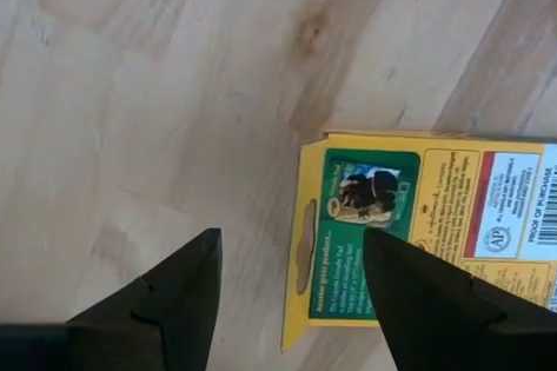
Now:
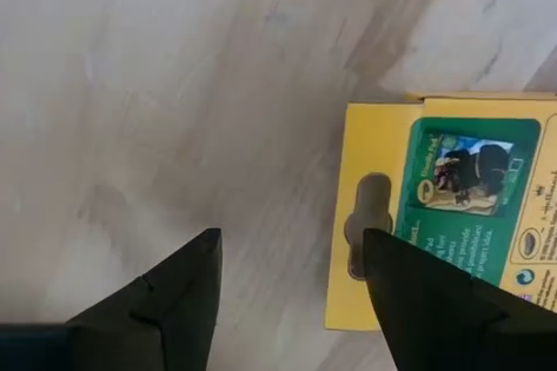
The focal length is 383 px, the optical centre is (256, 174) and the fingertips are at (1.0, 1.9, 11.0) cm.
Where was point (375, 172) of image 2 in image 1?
[311, 199]
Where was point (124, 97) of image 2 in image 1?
[124, 159]
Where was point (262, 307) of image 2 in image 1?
[243, 323]
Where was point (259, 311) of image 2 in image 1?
[241, 326]
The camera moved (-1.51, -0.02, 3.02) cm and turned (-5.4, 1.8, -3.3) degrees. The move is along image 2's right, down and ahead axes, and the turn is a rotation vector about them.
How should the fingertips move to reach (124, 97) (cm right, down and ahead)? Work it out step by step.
In image 1: (124, 159)
Lens distortion: small
With the camera's turn undone = (124, 159) rotated by (5.4, -1.8, 3.3) degrees = (111, 114)
Disparity in y = 114 - 97 = 17 px
Pixels from centre = 114 - 174 = -60 px
Depth = (focal length · move down - pixels from centre · move ahead) / disparity = (383 · (-0.02) - (-60) · 3.02) / 17 = (-7.66 - (-181.2)) / 17 = 173.54 / 17 = 10.2 cm
Right of the camera = (x - centre x) · depth / focal length = (124 - 256) · 10.2 / 383 = -3.5 cm
Down from the camera = (y - centre y) · depth / focal length = (97 - 174) · 10.2 / 383 = -2.1 cm
Offset = (right, down, depth) - fingertips = (-3.5, -2.1, 10.2) - (1.0, 1.9, 11.0) = (-4.5, -4.0, -0.8) cm
Would closing now pinch that exact spot? no
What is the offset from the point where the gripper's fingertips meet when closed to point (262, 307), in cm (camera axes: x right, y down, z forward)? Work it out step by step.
In image 1: (243, 323)
Lens distortion: small
With the camera's turn undone = (243, 323) rotated by (5.4, -1.8, 3.3) degrees = (224, 282)
Disparity in x = 224 - 262 = -38 px
Pixels from centre = 224 - 256 = -32 px
Depth = (focal length · move right - pixels from centre · move ahead) / disparity = (383 · (-1.51) - (-32) · 3.02) / (-38) = (-578.33 - (-96.64)) / (-38) = -481.69 / (-38) = 12.7 cm
Right of the camera = (x - centre x) · depth / focal length = (262 - 256) · 12.7 / 383 = 0.2 cm
Down from the camera = (y - centre y) · depth / focal length = (307 - 174) · 12.7 / 383 = 4.4 cm
Offset = (right, down, depth) - fingertips = (0.2, 4.4, 12.7) - (1.0, 1.9, 11.0) = (-0.8, 2.5, 1.7) cm
Would closing now pinch that exact spot? no
